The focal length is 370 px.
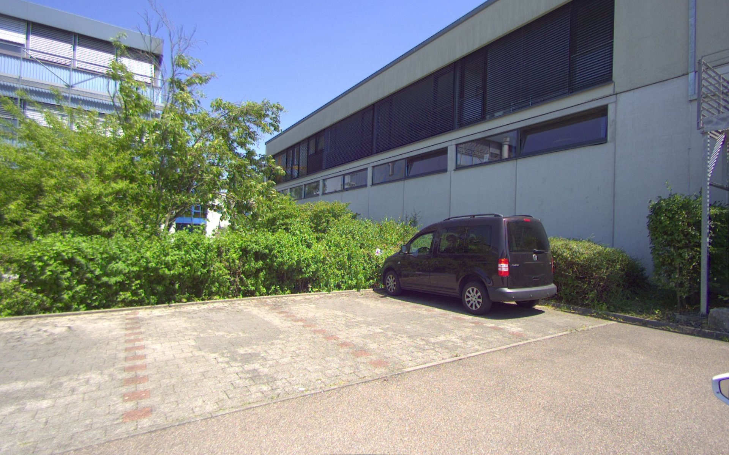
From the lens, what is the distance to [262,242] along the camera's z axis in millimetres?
8504

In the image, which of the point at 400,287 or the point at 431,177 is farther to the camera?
the point at 431,177

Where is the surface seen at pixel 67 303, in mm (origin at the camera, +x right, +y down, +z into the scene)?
(-5515, 1298, 6879)

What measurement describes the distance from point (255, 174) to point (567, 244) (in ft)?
28.3

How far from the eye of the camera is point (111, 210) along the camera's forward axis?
7.94 m

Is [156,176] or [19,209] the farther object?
[156,176]

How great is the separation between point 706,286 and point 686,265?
1650 mm

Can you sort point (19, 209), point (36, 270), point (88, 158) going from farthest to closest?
point (88, 158), point (19, 209), point (36, 270)

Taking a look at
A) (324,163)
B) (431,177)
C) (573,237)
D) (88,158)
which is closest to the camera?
(88,158)

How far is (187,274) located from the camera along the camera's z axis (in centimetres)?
773

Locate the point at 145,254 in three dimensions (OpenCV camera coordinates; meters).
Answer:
(-4.30, 0.45, 7.26)

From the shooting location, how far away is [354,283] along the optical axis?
9906 mm

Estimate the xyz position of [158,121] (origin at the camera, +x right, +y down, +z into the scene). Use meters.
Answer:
(-4.19, -2.11, 7.51)

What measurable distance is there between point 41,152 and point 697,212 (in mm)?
12303

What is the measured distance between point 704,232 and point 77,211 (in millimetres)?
11532

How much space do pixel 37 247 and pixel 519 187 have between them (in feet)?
38.9

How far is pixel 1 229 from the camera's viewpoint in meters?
6.22

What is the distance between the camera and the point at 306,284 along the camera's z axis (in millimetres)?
9303

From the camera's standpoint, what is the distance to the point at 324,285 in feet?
31.1

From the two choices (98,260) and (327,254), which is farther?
(327,254)

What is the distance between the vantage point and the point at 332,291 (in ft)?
30.2

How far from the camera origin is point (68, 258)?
684cm

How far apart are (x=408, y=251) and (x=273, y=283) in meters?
3.26
